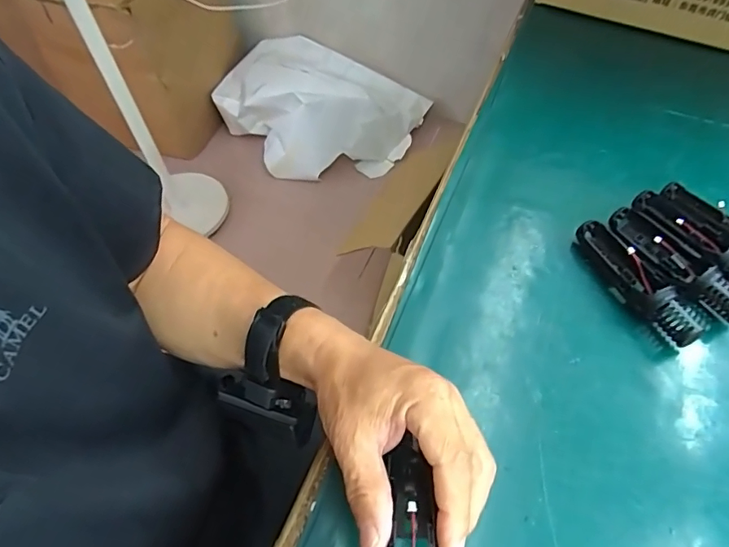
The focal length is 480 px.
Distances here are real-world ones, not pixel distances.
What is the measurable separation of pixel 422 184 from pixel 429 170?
0.150 feet

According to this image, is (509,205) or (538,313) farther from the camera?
(509,205)

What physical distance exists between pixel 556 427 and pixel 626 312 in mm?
122

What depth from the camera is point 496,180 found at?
0.49 metres

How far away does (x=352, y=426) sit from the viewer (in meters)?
0.27

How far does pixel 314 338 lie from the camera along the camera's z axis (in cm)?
31.6

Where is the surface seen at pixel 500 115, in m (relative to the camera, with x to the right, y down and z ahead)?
(0.155, -0.179, 0.548)

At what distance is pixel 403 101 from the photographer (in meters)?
1.54

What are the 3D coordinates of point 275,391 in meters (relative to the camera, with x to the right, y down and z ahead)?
(-0.062, 0.082, 0.334)

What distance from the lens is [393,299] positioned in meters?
0.40

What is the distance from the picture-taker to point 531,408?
0.35 meters

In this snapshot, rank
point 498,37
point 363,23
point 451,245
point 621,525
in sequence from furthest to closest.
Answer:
point 363,23, point 498,37, point 451,245, point 621,525

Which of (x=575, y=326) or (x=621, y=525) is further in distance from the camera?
(x=575, y=326)

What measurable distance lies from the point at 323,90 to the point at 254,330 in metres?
1.30

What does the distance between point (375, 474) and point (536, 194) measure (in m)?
0.32

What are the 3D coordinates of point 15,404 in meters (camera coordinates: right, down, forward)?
(-0.158, 0.060, 0.218)

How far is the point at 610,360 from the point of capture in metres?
0.37

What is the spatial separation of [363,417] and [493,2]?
49.69 inches

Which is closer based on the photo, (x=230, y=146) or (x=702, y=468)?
(x=702, y=468)

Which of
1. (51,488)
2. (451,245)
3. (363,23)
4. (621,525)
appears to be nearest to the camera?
(51,488)

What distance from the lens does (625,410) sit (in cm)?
34.6

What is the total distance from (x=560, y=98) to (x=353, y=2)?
121.2cm

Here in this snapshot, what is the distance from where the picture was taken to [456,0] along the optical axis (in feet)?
4.34
